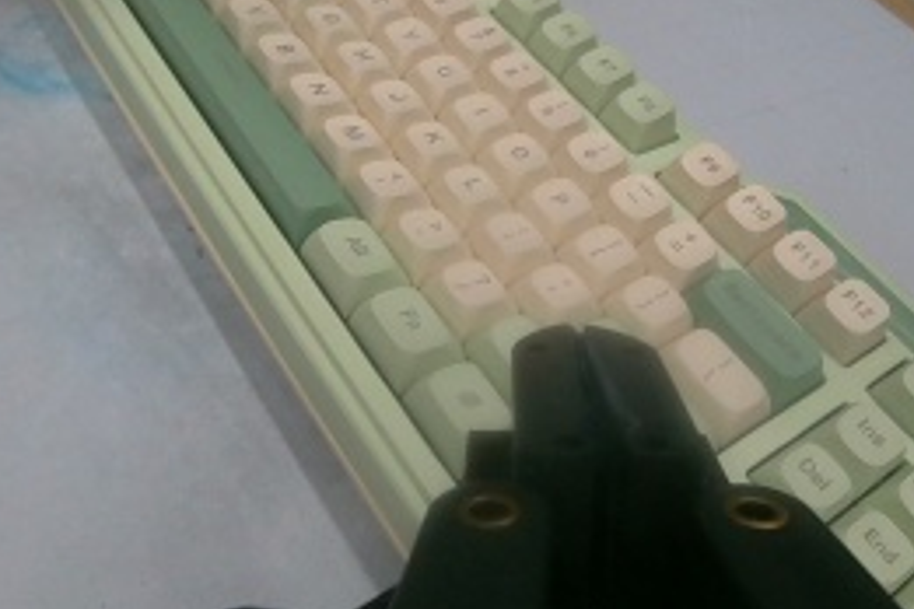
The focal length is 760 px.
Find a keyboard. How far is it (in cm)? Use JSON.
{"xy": [453, 187], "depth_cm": 19.4}
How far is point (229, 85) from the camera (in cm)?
19.9
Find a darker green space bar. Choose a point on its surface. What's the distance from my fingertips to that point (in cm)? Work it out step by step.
Where the fingertips would meet: pixel (576, 415), depth ≈ 11.2 cm
Darker green space bar: pixel (302, 197), depth ≈ 18.1 cm
Ahead = object depth − fingertip depth = 18.1 − 11.2 = 6.9 cm
Right of the fingertips ≈ -6.0 cm
Down from the fingertips ≈ -4.8 cm
Distance = √(ahead² + right² + down²) = √(6.9² + (-6.0)² + (-4.8)²) = 10.3 cm
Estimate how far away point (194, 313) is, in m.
0.188
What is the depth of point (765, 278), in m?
0.201
